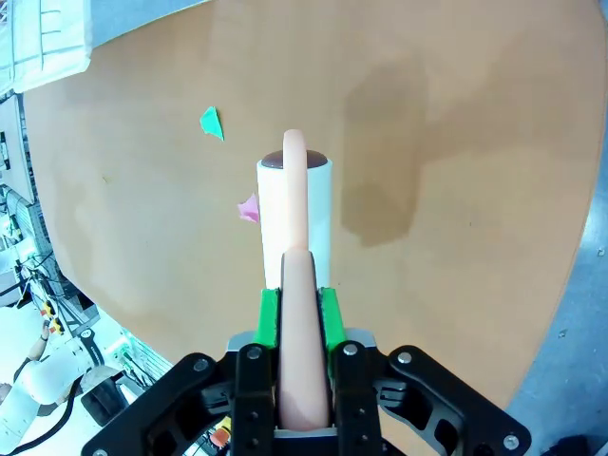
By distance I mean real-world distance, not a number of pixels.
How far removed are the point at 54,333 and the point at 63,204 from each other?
1.667 m

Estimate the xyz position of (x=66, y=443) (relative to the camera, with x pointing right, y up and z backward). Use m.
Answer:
(-2.622, -2.312, -2.616)

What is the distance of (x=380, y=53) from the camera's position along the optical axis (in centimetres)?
22.4

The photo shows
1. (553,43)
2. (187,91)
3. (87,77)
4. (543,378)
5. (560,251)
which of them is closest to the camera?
(553,43)

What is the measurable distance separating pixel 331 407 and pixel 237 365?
34mm

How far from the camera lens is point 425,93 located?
0.723ft

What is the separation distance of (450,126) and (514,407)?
58.72 inches

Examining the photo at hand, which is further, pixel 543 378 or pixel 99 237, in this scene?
pixel 543 378

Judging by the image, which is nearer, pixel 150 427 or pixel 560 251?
pixel 150 427

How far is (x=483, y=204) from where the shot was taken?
228 millimetres

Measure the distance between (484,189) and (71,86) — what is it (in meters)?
0.669

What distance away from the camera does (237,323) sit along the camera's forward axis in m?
0.447

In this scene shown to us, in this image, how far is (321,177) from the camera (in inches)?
7.51

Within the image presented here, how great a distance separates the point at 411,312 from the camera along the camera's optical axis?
298mm

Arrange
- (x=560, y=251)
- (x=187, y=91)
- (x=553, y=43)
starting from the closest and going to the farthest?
(x=553, y=43), (x=560, y=251), (x=187, y=91)

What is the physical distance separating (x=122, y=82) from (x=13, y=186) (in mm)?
2097

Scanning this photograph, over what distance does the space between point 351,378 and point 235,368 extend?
39 millimetres

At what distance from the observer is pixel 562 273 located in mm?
210

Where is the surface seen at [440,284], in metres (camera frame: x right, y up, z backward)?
(0.115, -0.043, -0.272)

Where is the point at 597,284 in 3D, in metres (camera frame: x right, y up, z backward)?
(0.971, -0.167, -0.830)

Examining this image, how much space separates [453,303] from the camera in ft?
0.893

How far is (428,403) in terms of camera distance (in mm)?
96
